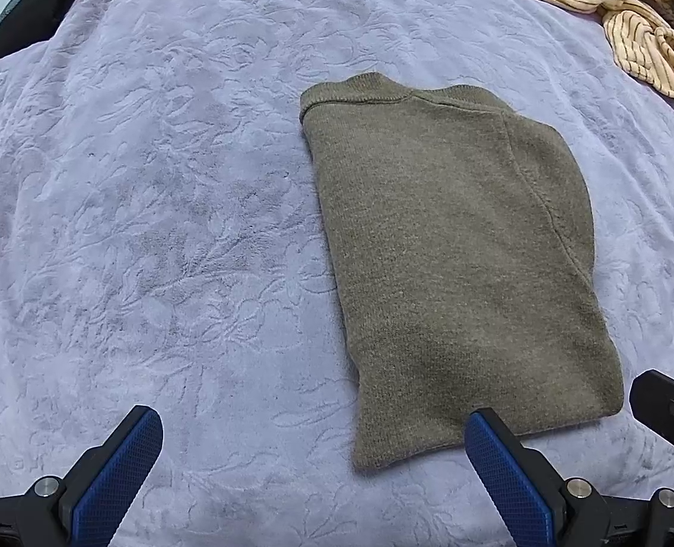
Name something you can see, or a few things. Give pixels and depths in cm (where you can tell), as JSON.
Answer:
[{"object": "olive-brown knit sweater", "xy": [458, 267], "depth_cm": 20.8}, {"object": "crumpled cream striped garment", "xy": [630, 0]}, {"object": "lavender blanket", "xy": [132, 196], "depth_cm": 26.8}]

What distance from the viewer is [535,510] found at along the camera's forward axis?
0.196 ft

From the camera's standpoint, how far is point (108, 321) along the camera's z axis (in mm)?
236

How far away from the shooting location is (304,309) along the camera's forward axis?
0.246 meters

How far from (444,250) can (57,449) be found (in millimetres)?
311

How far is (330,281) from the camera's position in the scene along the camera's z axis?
252mm

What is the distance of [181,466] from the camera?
0.664ft

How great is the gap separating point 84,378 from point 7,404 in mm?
95

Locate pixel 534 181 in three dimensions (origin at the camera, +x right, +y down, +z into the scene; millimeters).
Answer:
(149, -72, 242)

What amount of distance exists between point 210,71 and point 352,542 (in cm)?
41.8

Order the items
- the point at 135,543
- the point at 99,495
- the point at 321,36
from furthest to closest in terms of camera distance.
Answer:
the point at 321,36 → the point at 135,543 → the point at 99,495

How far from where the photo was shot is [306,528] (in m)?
0.194

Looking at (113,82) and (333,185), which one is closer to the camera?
(333,185)

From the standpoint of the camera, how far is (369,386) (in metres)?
0.185

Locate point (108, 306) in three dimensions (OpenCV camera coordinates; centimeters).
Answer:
(-17.4, 2.3, 23.9)

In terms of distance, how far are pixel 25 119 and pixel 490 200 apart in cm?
49.4

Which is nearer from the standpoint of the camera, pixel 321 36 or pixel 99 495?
pixel 99 495

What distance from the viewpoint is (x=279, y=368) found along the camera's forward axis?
0.232 metres
